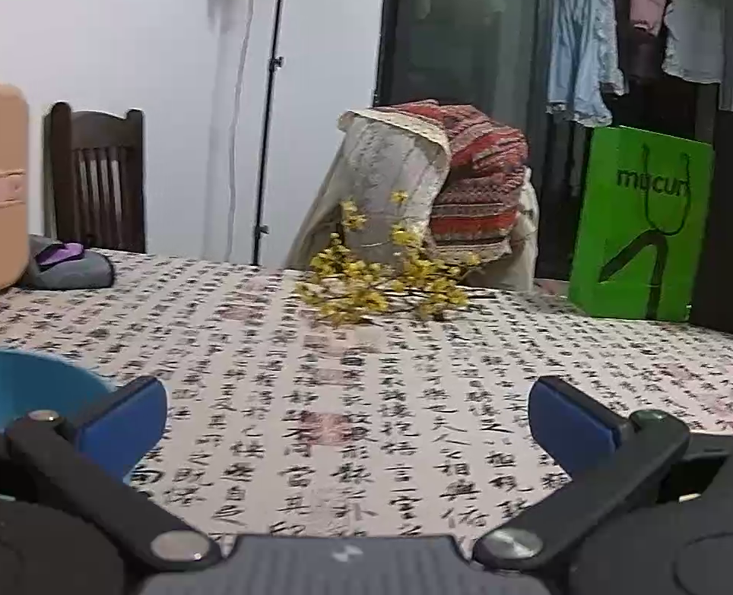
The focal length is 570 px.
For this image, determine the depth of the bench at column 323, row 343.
23.0 inches.

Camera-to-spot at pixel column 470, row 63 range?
83.9 inches.

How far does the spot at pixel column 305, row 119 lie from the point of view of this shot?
77.3 inches.

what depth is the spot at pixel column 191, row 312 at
24.4 inches.

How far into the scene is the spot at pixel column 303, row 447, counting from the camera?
15.0 inches.

